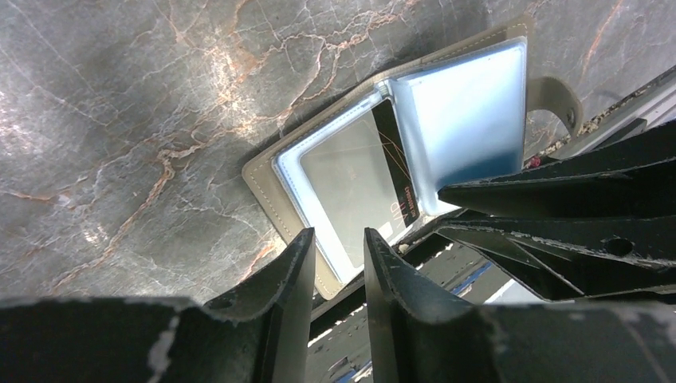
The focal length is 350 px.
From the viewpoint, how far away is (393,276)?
0.09 metres

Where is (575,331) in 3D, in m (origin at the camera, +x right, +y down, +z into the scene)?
(0.022, 0.013, 0.032)

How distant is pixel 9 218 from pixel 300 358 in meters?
0.10

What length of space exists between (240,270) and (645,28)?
423 millimetres

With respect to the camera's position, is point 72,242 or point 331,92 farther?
point 331,92

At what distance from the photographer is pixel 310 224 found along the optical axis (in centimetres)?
17.0

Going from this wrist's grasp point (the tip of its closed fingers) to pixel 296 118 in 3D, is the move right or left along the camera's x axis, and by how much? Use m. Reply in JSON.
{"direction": "left", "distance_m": 0.019}

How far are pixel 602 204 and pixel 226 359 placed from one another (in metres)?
0.19

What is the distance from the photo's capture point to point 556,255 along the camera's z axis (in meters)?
0.17

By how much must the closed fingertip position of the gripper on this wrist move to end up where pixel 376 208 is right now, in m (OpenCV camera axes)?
(0.020, -0.010, 0.041)

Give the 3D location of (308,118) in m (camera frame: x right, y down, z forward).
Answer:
(-0.016, -0.034, 0.156)

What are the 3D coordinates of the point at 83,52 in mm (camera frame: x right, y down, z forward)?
(-78, -42, 102)

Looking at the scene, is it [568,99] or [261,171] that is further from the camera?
[568,99]

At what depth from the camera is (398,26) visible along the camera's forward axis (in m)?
0.16

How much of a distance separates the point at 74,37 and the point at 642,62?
48.1cm

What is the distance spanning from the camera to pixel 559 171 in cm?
17.0

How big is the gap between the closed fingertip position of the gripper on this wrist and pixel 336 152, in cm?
3.8

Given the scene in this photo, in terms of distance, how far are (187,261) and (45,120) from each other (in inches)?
2.86

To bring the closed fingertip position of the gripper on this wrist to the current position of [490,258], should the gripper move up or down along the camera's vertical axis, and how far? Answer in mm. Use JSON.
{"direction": "down", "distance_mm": 19}

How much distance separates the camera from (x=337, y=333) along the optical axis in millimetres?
232

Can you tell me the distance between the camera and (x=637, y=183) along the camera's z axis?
6.14 inches

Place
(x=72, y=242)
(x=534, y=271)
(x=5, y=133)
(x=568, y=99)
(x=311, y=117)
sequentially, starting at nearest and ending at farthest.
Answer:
(x=5, y=133), (x=72, y=242), (x=311, y=117), (x=534, y=271), (x=568, y=99)

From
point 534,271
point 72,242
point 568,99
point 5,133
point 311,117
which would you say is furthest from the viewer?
point 568,99

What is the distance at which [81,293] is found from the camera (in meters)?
0.13

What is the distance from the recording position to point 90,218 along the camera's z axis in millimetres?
121

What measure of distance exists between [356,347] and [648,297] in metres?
0.17

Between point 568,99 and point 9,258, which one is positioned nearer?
point 9,258
